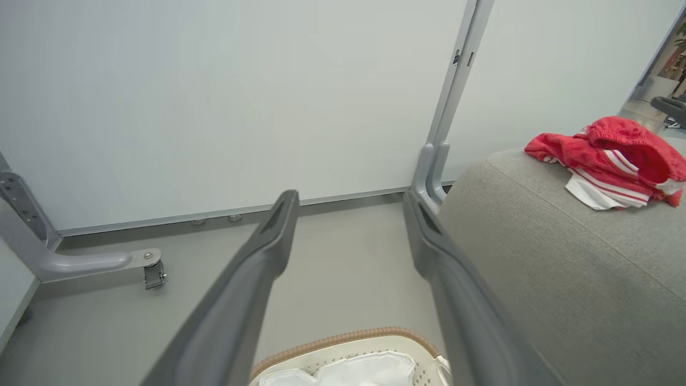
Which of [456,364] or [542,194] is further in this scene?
[542,194]

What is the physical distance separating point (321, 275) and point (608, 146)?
60.1 cm

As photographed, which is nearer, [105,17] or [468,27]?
[105,17]

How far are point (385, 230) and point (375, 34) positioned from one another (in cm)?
52.8

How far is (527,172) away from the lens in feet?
1.597

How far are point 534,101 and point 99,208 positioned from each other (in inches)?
50.51

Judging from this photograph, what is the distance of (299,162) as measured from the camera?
681mm

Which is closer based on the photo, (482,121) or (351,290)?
(351,290)

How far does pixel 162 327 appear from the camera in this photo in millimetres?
499

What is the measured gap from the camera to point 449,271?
7.0 cm

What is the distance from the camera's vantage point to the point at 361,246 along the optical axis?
736 millimetres

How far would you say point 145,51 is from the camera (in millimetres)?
443

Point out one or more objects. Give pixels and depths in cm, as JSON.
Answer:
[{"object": "basket", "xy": [343, 339], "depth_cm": 38.6}, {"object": "caster", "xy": [154, 273], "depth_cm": 53.9}, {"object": "seat", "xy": [563, 268], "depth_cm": 38.6}]

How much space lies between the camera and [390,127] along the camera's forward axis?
2.371ft

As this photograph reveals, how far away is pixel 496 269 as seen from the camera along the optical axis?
1.607 feet

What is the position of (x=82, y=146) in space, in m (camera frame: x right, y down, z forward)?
(-0.511, -0.074, 0.484)

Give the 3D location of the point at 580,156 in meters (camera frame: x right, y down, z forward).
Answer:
(0.386, -0.046, 0.414)

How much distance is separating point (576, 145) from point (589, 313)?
10.25 inches
